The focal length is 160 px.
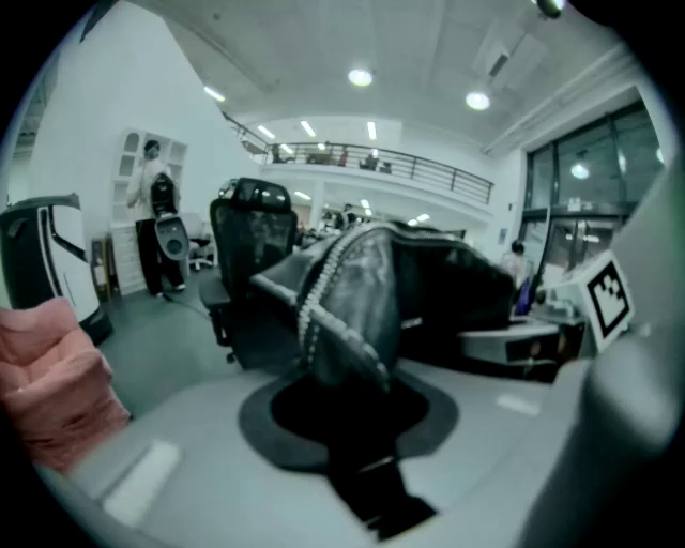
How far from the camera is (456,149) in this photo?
3.455 metres

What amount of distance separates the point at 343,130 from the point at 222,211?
517.1cm

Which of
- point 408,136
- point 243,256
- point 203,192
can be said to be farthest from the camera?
point 408,136

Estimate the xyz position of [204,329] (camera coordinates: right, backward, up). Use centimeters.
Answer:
(-114.6, -105.0, -46.1)

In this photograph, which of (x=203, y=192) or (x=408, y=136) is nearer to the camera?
(x=203, y=192)

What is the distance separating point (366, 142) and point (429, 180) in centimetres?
218.3

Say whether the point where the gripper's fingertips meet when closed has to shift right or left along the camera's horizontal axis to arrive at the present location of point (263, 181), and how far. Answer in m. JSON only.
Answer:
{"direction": "left", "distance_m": 0.446}

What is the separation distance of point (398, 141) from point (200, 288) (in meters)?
5.626

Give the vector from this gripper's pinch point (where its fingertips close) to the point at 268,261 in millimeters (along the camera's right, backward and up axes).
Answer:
(-444, -765, 121)

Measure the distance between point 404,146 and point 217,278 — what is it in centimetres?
543.8

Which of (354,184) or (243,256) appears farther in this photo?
(354,184)

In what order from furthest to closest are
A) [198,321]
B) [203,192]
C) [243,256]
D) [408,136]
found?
[408,136] > [203,192] > [198,321] > [243,256]

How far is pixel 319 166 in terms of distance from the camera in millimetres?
4072

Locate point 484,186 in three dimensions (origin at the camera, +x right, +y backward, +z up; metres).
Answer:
(4.022, -3.415, 2.490)

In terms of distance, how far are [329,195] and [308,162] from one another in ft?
4.060

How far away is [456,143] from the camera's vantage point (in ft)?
11.139

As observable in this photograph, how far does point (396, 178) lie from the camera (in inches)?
151.64

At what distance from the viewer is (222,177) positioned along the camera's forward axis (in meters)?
2.232

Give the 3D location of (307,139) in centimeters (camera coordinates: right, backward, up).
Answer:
(-116.3, -424.8, 431.4)

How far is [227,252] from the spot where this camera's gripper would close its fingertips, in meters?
0.837

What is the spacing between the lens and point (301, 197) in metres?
5.019

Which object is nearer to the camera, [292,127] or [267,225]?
[267,225]

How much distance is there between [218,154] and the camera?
6.397 feet

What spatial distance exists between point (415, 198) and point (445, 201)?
85.3cm

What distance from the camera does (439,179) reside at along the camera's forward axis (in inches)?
148.88

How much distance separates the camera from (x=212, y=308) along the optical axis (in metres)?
0.359

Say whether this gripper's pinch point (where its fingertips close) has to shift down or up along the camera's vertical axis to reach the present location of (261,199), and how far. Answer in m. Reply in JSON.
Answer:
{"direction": "up", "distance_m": 0.464}
